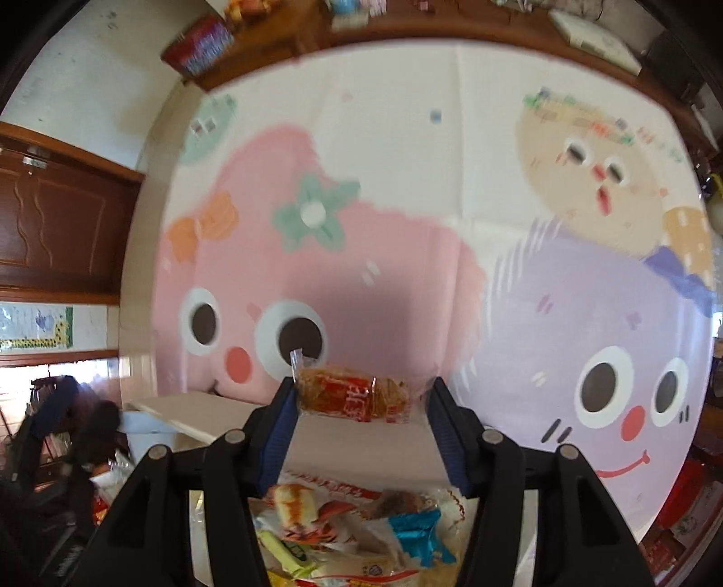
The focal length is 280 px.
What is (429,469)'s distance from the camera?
11.1 centimetres

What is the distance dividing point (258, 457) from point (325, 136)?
0.796ft

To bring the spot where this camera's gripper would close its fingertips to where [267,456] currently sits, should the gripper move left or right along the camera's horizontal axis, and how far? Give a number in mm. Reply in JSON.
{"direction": "left", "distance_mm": 30}

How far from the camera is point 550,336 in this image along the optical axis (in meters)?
0.161

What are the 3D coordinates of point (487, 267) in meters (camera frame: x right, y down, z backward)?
(0.086, -0.030, -0.174)

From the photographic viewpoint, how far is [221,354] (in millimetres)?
232

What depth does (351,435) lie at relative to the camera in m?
0.144

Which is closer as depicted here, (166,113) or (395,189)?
(395,189)

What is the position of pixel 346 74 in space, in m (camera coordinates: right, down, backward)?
(-0.017, -0.243, -0.205)

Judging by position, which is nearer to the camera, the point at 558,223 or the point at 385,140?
the point at 558,223

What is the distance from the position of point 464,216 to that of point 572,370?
13.8 centimetres

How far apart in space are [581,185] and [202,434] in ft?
1.051

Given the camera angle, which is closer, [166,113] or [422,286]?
[422,286]

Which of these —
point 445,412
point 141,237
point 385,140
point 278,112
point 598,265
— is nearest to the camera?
point 445,412

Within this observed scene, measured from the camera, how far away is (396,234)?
192 mm

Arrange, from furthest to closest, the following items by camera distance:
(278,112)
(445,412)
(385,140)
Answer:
(278,112), (385,140), (445,412)

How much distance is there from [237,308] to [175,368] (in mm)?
121

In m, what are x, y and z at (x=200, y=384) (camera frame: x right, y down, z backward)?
(-0.165, 0.075, -0.240)

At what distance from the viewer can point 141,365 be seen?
27.4 cm

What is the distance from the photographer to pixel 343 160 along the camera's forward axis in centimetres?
20.3

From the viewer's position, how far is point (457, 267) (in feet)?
0.591

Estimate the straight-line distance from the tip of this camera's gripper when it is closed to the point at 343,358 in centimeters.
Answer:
7.3

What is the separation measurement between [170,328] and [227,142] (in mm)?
219

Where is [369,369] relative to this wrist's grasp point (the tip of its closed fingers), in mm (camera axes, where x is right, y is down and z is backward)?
(4, 5, -66)

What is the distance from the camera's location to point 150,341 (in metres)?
0.267

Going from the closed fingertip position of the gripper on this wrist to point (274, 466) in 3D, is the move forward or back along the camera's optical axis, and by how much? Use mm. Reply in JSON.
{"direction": "back", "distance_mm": 53}

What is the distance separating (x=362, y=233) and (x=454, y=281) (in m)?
0.075
